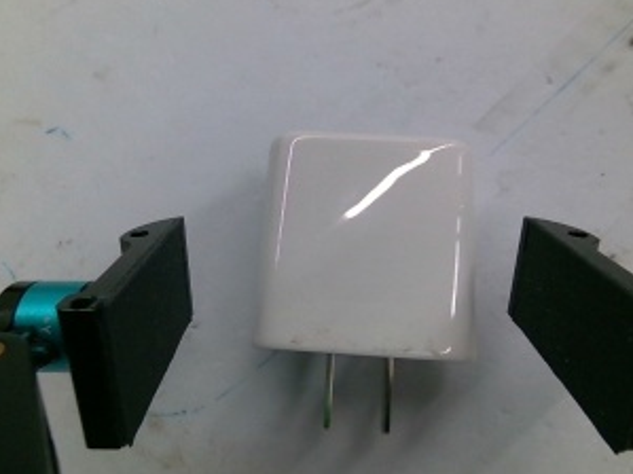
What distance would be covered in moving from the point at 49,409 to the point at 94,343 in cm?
5.0

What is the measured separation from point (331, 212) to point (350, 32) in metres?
0.072

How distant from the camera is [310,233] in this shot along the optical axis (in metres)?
0.099

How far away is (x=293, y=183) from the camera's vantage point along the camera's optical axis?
0.338ft

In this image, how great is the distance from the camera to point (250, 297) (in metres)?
0.121

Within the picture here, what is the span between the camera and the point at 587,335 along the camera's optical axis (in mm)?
77

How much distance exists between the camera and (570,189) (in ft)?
0.420

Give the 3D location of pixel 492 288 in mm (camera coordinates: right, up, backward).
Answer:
(46, -14, -121)

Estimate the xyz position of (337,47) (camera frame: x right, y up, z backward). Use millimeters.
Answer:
(6, 58, -142)

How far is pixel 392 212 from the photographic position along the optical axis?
0.329ft

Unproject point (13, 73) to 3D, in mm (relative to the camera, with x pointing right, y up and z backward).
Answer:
(-94, 51, -141)

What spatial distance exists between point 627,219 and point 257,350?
0.348 ft

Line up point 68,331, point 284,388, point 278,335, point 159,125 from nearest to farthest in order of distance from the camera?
point 68,331, point 278,335, point 284,388, point 159,125

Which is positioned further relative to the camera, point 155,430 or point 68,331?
point 155,430

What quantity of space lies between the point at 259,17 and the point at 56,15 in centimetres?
6.6

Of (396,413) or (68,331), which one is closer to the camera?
(68,331)

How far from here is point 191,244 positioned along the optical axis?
12.6 centimetres

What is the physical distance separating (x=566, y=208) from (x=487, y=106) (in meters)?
0.037

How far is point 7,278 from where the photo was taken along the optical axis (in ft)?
0.406

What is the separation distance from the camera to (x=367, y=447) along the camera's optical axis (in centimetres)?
11.1

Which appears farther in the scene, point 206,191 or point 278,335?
point 206,191

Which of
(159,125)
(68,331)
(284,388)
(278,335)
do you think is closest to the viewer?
(68,331)

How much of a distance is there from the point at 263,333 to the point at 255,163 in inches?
2.19
